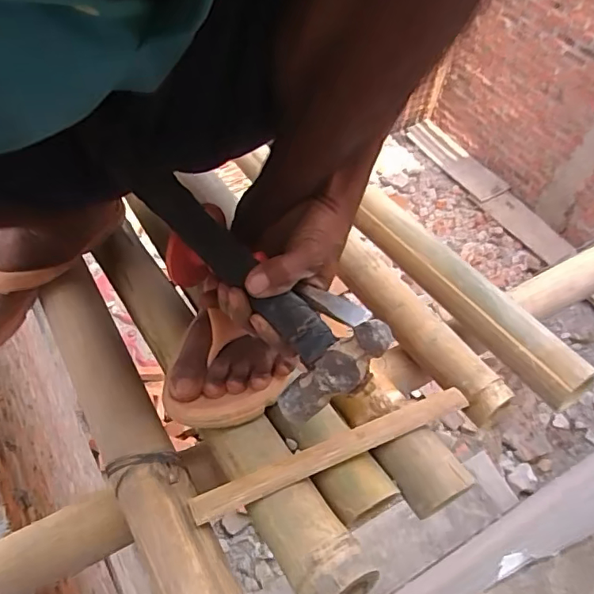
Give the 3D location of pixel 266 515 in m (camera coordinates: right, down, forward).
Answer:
(-0.025, 0.178, 0.415)

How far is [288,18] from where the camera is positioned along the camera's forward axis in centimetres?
30.5

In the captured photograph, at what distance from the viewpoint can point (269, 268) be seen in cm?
38.9

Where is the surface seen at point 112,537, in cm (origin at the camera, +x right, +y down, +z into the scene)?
(-16.6, 21.7, 45.1)

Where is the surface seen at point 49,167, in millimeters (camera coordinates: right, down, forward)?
(-231, -120, 481)

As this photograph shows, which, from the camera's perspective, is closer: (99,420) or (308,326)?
(308,326)

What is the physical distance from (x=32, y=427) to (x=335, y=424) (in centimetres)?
67.1

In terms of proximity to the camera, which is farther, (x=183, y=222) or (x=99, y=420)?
(x=99, y=420)

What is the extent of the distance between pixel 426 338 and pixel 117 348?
1.064ft

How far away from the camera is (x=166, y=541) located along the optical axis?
0.385 metres

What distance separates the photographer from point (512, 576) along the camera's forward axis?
0.893 feet

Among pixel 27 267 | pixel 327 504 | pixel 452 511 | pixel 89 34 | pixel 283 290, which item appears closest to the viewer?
pixel 89 34

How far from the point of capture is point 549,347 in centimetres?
54.3

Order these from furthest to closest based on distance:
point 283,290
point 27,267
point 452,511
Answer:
point 452,511 → point 27,267 → point 283,290

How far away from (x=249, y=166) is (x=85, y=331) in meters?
0.353

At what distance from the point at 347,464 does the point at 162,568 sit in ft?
0.561

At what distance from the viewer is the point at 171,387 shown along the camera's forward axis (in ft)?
1.488

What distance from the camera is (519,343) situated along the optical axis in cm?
55.6

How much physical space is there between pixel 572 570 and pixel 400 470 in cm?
24.0

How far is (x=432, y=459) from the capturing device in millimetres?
444

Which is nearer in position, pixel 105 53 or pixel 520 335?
pixel 105 53

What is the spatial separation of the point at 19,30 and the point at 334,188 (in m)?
0.260

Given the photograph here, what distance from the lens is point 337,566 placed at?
1.228 ft
